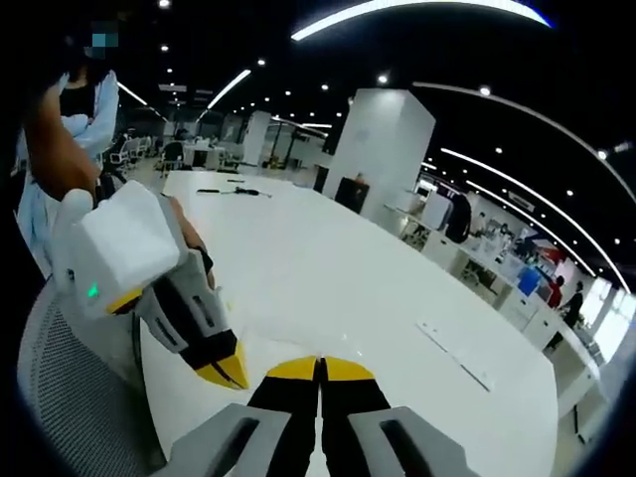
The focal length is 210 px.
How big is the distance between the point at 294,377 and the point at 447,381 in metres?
0.425

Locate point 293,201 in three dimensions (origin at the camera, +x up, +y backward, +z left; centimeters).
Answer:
(28.3, -113.0, 13.9)

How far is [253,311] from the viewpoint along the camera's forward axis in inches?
14.31

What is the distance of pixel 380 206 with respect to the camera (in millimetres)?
2568

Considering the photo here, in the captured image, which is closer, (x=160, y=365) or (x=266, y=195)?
(x=160, y=365)

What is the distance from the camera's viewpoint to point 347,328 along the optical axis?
15.76 inches

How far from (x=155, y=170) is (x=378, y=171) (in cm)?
456.7

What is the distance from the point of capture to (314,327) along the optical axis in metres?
0.377

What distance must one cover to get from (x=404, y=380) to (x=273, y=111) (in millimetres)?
6264

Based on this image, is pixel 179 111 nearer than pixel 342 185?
No

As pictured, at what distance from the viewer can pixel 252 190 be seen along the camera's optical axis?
41.64 inches

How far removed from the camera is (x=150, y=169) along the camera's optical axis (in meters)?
3.389

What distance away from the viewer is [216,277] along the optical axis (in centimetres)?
40.4

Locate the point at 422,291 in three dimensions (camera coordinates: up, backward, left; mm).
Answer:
(-134, -652, -356)

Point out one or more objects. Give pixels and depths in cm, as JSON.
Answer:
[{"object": "table", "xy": [328, 268], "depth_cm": 59.1}, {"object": "bag", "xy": [270, 348], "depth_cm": 30.5}]

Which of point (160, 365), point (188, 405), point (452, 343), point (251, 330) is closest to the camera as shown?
point (188, 405)

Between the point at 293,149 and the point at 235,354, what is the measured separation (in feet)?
18.744

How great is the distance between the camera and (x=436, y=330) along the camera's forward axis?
1.553ft
